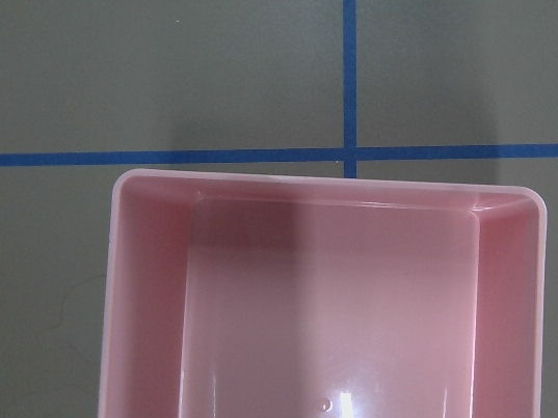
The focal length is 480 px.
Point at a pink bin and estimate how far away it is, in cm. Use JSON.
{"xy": [292, 314], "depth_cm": 36.9}
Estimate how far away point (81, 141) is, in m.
0.387
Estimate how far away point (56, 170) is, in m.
0.388
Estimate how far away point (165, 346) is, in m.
0.348
